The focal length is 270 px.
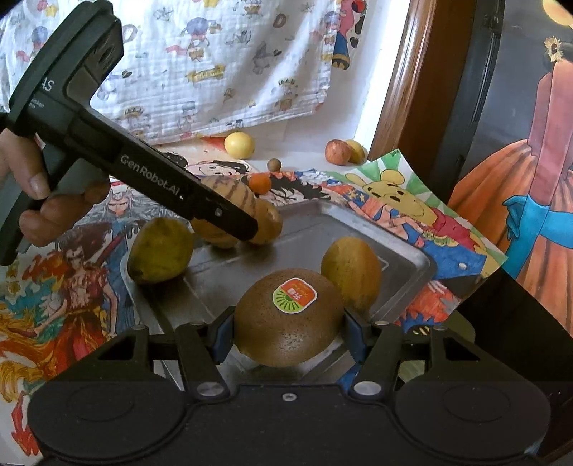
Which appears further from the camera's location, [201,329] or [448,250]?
[448,250]

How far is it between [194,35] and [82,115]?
0.395 meters

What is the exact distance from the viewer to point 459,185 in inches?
25.69

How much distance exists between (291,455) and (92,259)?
0.839 ft

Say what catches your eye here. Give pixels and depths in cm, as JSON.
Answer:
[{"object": "brown kiwi", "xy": [288, 319], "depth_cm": 11.1}]

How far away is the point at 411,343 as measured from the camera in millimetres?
84

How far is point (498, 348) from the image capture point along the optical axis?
1.914ft

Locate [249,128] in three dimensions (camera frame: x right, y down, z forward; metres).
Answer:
(-0.084, -0.254, 0.527)

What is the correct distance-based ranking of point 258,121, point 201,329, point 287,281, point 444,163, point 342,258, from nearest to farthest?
point 201,329, point 287,281, point 342,258, point 258,121, point 444,163

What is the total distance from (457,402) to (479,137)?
0.788 meters

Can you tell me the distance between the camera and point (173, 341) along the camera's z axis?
0.277ft

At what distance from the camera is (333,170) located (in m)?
0.575

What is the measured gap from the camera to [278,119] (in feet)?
1.714

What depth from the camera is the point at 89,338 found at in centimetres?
14.8

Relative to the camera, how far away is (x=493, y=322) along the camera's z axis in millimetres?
600

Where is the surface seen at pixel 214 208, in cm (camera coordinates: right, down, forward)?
(-4.1, -2.2, 14.3)

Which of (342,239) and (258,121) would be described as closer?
(342,239)

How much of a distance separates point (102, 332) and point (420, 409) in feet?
0.671
